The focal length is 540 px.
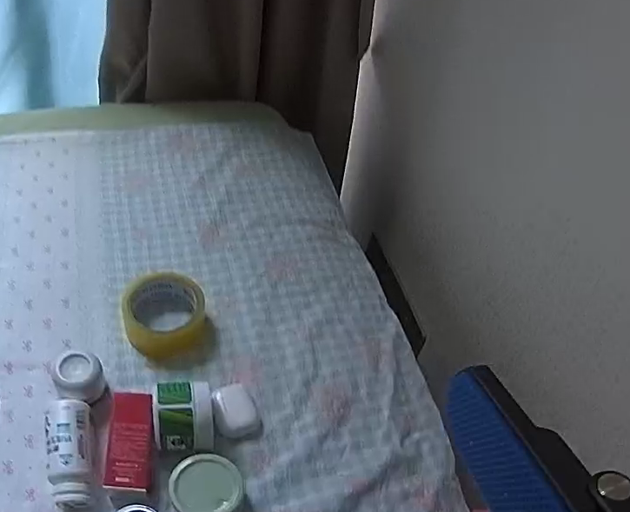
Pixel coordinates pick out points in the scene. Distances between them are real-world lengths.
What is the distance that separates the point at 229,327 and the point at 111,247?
0.195 m

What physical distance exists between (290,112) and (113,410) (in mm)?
710

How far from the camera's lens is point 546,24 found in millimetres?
526

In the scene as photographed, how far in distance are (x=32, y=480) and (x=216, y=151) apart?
55.9 centimetres

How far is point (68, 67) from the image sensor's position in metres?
1.006

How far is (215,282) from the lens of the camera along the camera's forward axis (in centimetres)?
65.1

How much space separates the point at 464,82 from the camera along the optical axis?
69.0cm

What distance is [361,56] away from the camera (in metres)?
0.920

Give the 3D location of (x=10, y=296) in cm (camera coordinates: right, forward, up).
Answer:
(-36.7, 57.5, -5.5)

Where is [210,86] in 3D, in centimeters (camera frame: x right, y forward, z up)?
(-18.9, 94.6, 31.6)

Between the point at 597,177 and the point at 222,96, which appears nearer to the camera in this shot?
the point at 597,177

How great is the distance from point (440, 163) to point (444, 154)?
18mm

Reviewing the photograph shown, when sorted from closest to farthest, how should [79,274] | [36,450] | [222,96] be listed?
[36,450]
[79,274]
[222,96]

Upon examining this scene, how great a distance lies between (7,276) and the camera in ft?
1.941

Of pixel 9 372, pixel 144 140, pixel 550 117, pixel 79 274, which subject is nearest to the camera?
pixel 9 372

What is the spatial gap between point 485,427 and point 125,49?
92.7 cm

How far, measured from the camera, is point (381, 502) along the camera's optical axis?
0.494 meters

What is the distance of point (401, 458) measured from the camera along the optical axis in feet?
1.741

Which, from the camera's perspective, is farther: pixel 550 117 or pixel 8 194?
pixel 8 194

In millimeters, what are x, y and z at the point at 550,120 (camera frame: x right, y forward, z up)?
(274, 553, 146)

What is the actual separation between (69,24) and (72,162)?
40.7 cm

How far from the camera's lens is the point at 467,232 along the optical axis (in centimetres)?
73.4
